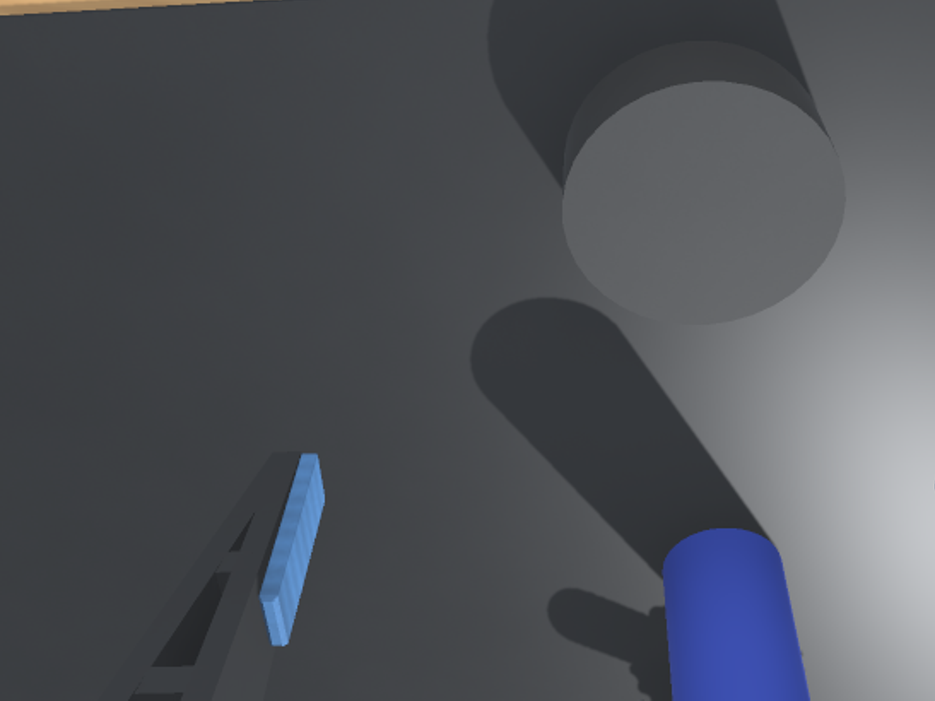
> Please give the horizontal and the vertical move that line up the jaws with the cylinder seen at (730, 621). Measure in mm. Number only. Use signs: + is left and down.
(-34, +119)
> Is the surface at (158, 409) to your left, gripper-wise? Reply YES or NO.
YES
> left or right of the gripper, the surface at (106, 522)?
left
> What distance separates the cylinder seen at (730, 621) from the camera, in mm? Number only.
254
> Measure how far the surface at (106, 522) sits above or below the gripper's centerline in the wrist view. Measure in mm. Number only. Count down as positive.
+118
